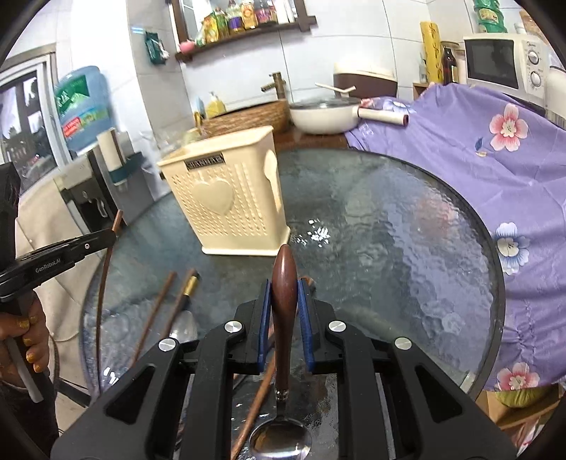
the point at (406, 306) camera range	19.3 centimetres
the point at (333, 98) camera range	74.9 centimetres
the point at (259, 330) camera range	7.5 centimetres
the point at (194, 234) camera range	38.1 centimetres
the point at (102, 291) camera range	15.1 centimetres
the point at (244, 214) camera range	26.3 centimetres
